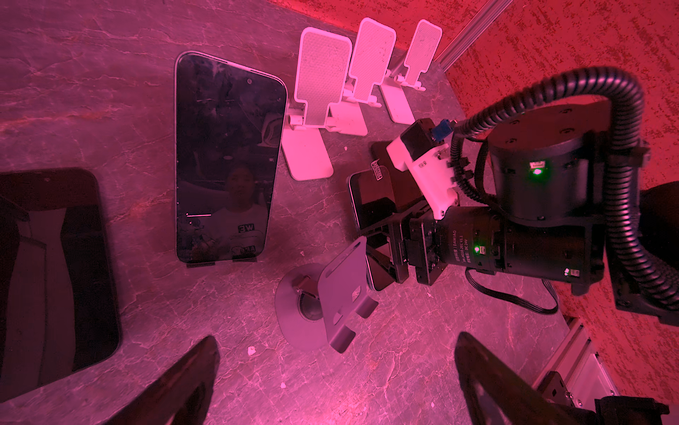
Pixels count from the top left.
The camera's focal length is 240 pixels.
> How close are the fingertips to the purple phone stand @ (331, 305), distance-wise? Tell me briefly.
About 0.100 meters.
